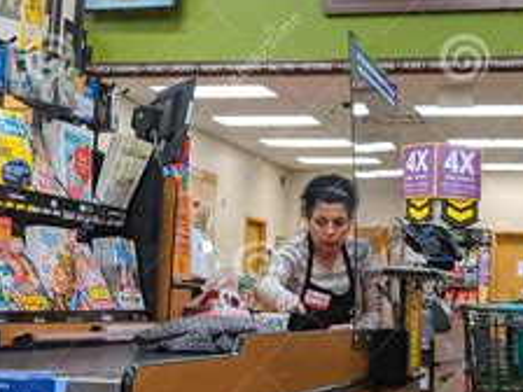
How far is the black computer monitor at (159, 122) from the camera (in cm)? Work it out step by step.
Endpoints: (178, 80), (164, 165)
Actual span ~ 38.1 cm
Span in the image = sqrt((178 - 164)**2 + (165 - 80)**2) = 86 px
Focal length ~ 1010 px
Distance = focal length * actual span / span in the image = 1010 * 38.1 / 86 = 447.5 cm
